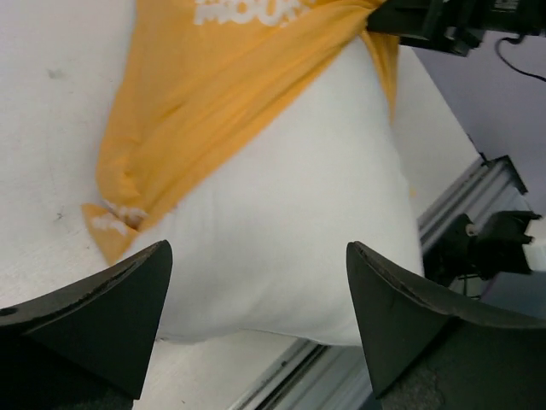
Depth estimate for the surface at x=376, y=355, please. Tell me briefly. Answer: 0.110 m from the camera.
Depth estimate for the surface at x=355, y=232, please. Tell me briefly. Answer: 0.275 m from the camera.
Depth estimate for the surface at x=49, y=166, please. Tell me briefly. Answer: 0.359 m from the camera.
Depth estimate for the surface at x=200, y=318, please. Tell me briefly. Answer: 0.240 m from the camera.
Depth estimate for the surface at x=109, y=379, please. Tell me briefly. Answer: 0.094 m from the camera.
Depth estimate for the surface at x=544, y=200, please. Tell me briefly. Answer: 0.707 m from the camera.
